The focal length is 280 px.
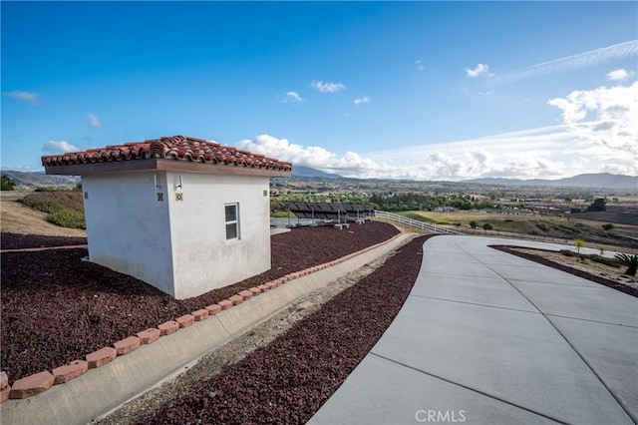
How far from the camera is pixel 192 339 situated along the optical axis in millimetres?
4121

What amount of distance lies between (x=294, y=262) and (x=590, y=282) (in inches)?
313

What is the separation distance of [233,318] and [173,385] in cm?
161

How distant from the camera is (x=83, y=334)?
361 cm

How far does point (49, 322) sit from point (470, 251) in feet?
45.6

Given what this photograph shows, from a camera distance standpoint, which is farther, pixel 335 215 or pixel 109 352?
pixel 335 215

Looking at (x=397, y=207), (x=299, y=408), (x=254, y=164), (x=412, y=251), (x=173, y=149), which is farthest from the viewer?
(x=397, y=207)

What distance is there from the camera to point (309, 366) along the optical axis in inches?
134

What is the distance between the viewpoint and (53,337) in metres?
3.48

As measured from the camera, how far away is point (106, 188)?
223 inches

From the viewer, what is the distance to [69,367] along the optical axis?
9.93 feet

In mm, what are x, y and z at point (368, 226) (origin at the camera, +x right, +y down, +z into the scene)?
(3246, 951, 18156)

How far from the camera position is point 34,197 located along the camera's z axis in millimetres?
15727

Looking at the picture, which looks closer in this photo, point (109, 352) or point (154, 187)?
point (109, 352)

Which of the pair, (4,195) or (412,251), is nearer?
(412,251)

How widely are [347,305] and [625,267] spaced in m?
12.9

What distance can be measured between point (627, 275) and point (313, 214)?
13573mm

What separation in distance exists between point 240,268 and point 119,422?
3668 mm

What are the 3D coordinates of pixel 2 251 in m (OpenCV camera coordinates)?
(-7.03, 0.87, 6.13)

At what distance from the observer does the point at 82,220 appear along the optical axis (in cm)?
1384

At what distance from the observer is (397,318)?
4.83 meters

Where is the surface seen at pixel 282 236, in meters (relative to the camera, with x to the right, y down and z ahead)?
(-1.48, 0.99, 11.23)

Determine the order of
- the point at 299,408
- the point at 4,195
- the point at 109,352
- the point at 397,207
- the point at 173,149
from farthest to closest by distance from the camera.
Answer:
the point at 397,207 → the point at 4,195 → the point at 173,149 → the point at 109,352 → the point at 299,408
